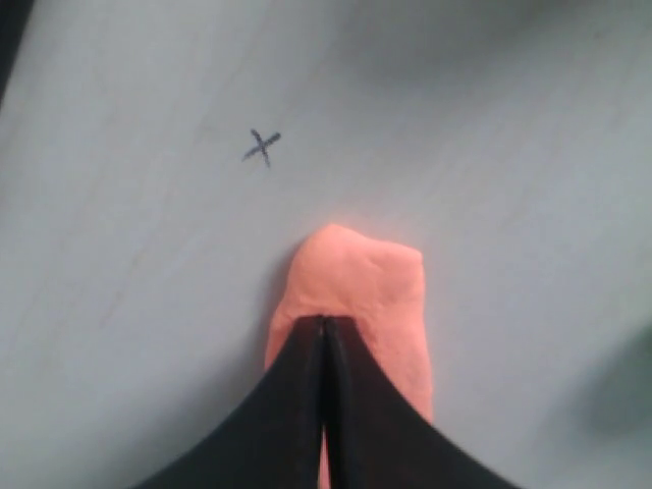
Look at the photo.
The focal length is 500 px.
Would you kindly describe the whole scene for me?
A soft-looking, salmon-pink item with an uneven outline lies on a pale grey surface, with a small dark cross drawn nearby. Black gripper fingers reach in from the bottom and overlap the pink item. Soft shadows fall across parts of the surface.
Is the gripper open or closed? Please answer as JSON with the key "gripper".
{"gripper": "closed"}
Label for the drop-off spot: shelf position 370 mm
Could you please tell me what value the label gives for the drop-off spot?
370 mm
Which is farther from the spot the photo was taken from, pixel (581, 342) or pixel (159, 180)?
pixel (581, 342)
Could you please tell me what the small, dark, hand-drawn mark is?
A small cross, like an X
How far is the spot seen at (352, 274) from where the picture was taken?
0.110 m
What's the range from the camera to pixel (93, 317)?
0.113 m
